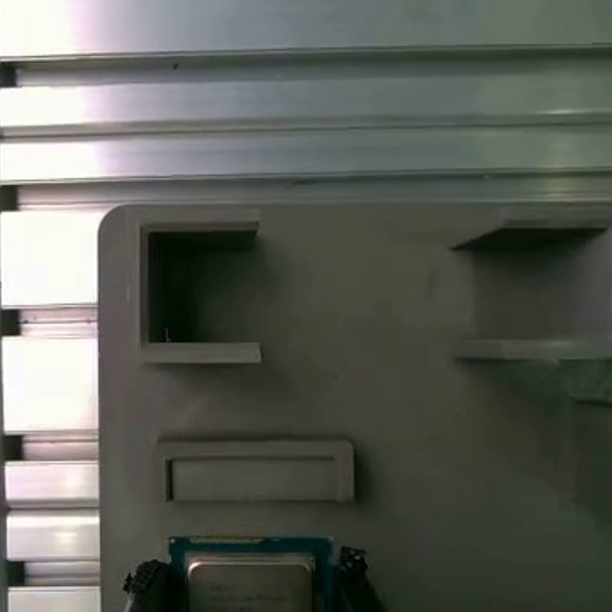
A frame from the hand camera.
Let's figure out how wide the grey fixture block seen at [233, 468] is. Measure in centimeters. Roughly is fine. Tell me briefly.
Just about 2 cm.
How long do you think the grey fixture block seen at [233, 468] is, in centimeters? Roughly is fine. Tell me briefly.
Roughly 5 cm.
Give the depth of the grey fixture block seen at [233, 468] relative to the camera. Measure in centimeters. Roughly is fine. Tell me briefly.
About 20 cm from the camera.
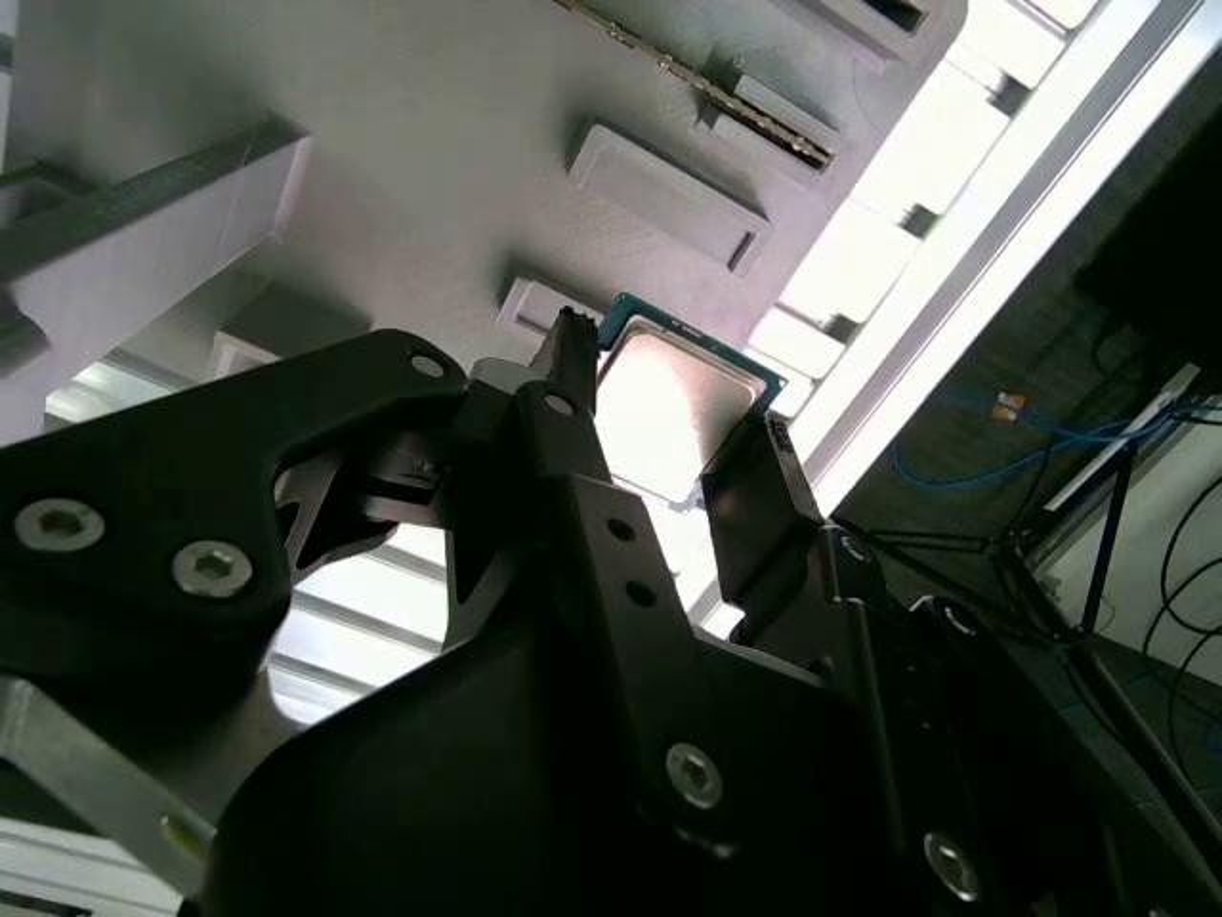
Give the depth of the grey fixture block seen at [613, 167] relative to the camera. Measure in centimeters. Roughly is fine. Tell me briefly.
About 21 cm from the camera.
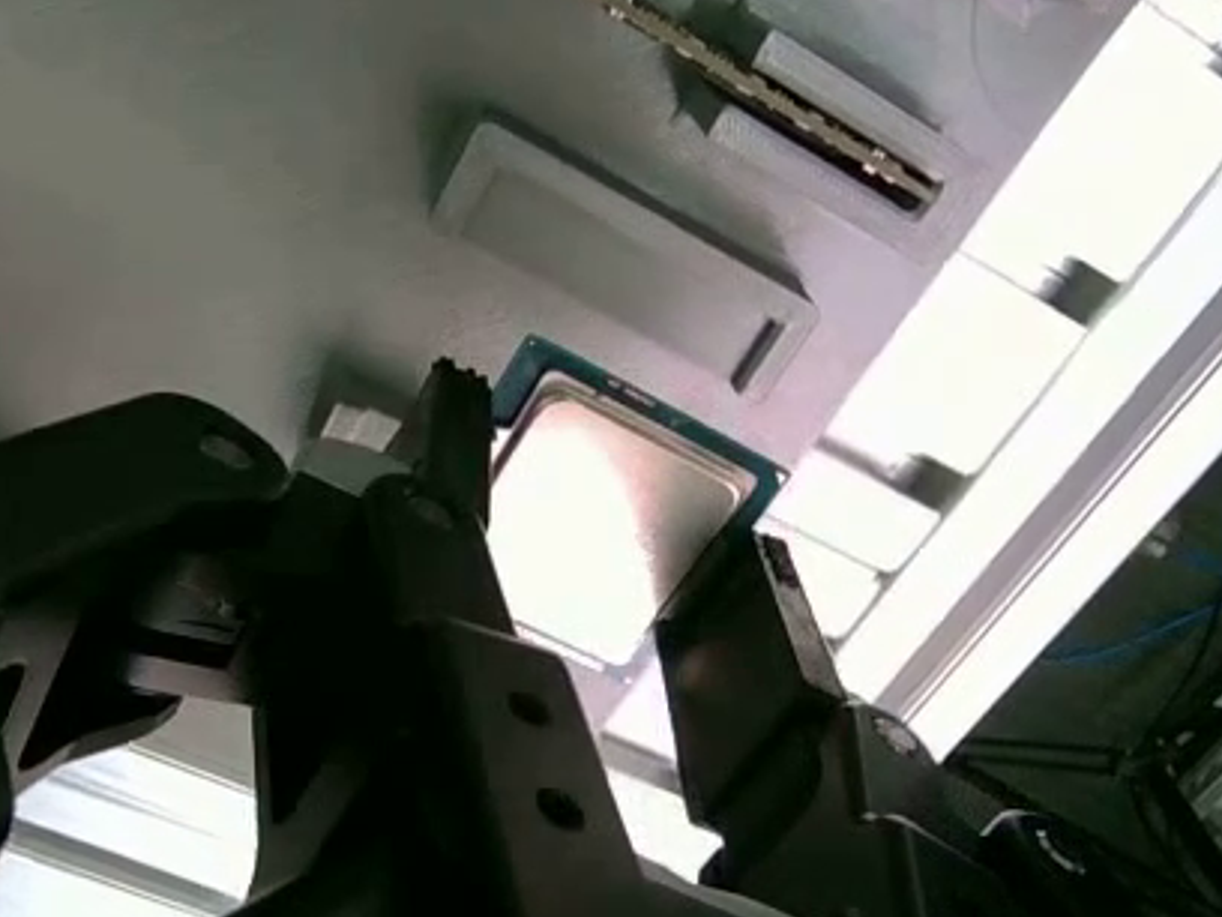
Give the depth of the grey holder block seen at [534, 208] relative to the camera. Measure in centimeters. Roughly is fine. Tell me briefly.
About 17 cm from the camera.
